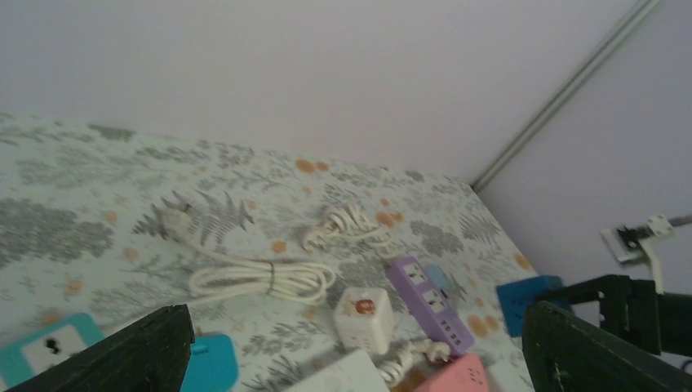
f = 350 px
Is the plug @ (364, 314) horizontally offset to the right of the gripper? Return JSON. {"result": true}
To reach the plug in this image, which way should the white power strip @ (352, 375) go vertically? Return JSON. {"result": "up"}
